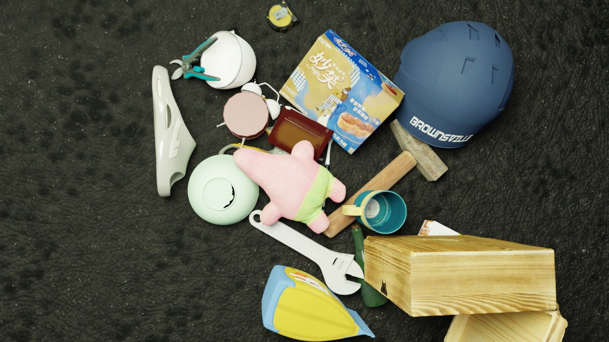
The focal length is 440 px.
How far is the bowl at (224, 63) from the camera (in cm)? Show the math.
Edge pixels: (227, 30), (227, 89)
Physical size ≈ 12.2 cm
Size in pixels = 89 - 30 = 59 px
Distance from the camera = focal length × physical size / size in pixels = 440 × 12.2 / 59 = 91.0 cm
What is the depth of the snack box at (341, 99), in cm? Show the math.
Edge pixels: (303, 57), (380, 125)
Physical size ≈ 21.1 cm
Size in pixels = √((380 - 303)² + (125 - 57)²) = 103 px
Distance from the camera = focal length × physical size / size in pixels = 440 × 21.1 / 103 = 90.1 cm
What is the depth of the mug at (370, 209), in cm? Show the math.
Edge pixels: (342, 212), (407, 212)
Physical size ≈ 12.9 cm
Size in pixels = 407 - 342 = 65 px
Distance from the camera = focal length × physical size / size in pixels = 440 × 12.9 / 65 = 87.3 cm
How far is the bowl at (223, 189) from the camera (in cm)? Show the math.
Edge pixels: (187, 189), (259, 189)
Physical size ≈ 14.6 cm
Size in pixels = 259 - 187 = 72 px
Distance from the camera = focal length × physical size / size in pixels = 440 × 14.6 / 72 = 89.2 cm
